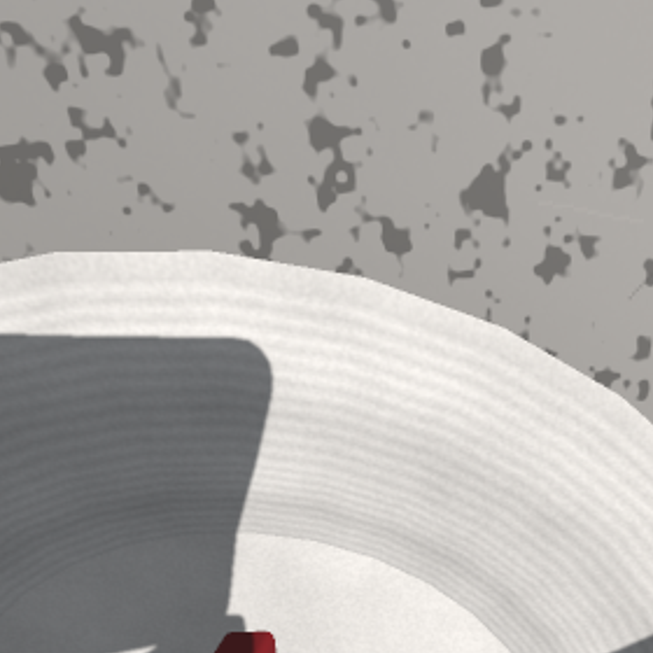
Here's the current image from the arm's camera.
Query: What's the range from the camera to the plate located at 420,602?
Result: about 9.2 centimeters
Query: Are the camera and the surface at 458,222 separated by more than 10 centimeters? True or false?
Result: false
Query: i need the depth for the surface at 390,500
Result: about 8.5 centimeters
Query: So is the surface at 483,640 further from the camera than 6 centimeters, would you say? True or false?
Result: true
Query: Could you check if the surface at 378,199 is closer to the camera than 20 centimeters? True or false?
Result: true
